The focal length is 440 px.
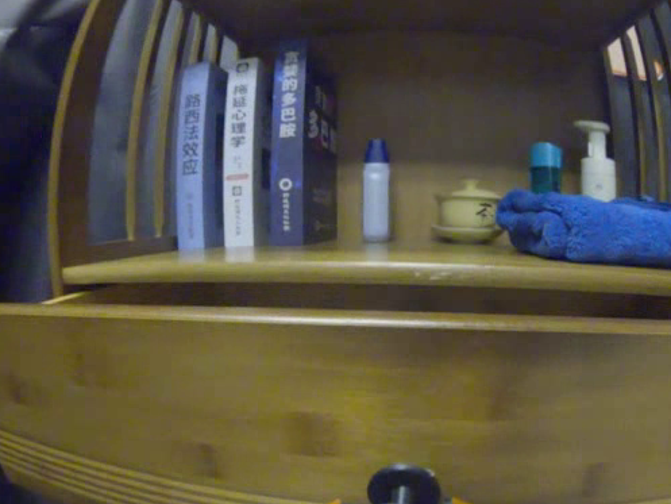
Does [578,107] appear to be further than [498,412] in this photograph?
Yes

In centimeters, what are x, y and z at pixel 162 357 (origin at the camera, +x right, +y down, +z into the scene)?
(-6.7, 4.2, 15.5)

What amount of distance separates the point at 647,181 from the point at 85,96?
0.577m

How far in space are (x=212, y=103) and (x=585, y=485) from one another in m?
0.495

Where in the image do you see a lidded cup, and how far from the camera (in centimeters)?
(467,212), 46.2 centimeters

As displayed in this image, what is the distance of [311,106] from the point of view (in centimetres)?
46.5

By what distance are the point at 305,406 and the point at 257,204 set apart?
35.3 cm

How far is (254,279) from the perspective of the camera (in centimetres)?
26.5

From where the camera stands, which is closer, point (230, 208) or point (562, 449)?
point (562, 449)

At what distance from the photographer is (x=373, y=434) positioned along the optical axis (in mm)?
135

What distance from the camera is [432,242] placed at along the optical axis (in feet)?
1.578

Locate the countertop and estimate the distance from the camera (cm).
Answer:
(334, 264), 25.5 cm

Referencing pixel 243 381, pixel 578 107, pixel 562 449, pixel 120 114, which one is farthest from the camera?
pixel 120 114

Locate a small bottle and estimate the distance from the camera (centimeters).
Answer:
(377, 188), 49.6 centimeters

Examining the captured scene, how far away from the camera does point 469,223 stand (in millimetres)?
465

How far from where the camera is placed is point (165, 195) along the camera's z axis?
0.442 meters

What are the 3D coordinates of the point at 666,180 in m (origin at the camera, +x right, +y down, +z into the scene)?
(0.346, -0.112, 0.378)

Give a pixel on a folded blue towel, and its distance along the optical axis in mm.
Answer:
(621, 230), 257 mm

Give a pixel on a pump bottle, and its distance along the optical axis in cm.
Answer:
[596, 160], 45.8 cm

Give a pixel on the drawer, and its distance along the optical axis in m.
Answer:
(415, 404), 0.131 m

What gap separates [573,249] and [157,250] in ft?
1.217

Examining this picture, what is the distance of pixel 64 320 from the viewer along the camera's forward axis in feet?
0.561

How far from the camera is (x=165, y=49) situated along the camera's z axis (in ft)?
1.435
